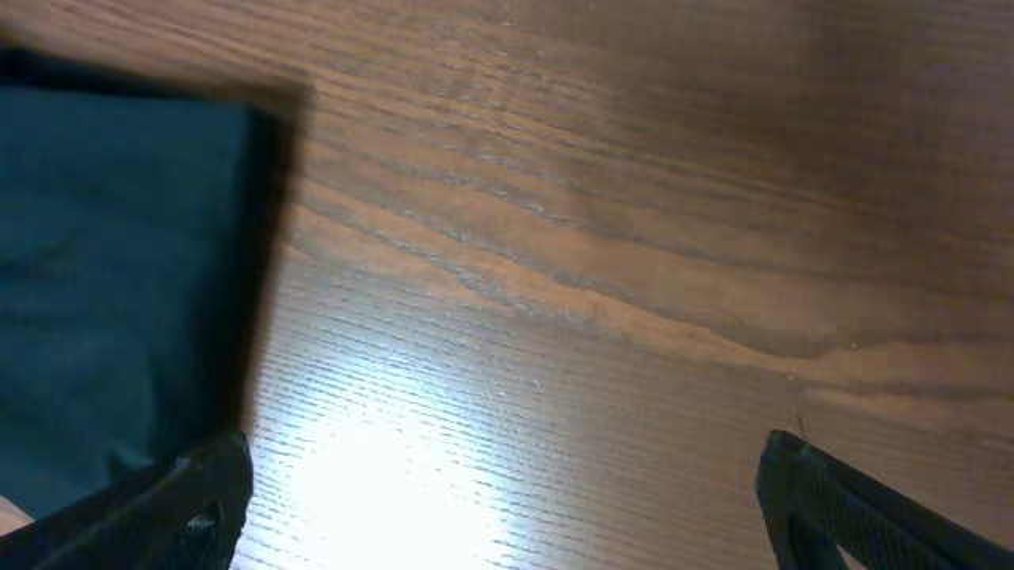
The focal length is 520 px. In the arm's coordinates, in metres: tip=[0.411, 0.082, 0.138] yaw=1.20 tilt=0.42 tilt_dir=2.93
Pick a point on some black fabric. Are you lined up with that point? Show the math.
Black fabric: at (135, 163)
Going straight down, the gripper lands at: (526, 353)
Offset right in the picture ≈ -0.184 m
Offset up in the picture ≈ 0.089 m
Picture right, in the arm's axes = (cos(yaw), sin(yaw)) = (cos(1.20), sin(1.20)) = (0.362, 0.932)
Picture up, in the arm's axes = (-sin(yaw), cos(yaw)) = (-0.932, 0.362)
Move = offset right × picture right + offset up × picture up = -0.184 × (0.362, 0.932) + 0.089 × (-0.932, 0.362) = (-0.150, -0.139) m
Target = tip + move = (0.411, 0.082) + (-0.150, -0.139) = (0.261, -0.057) m
Distance to move = √((-0.150)² + (-0.139)²) = 0.205 m
Lined up (within 0.02 m)? 0.205 ≥ 0.02, so no
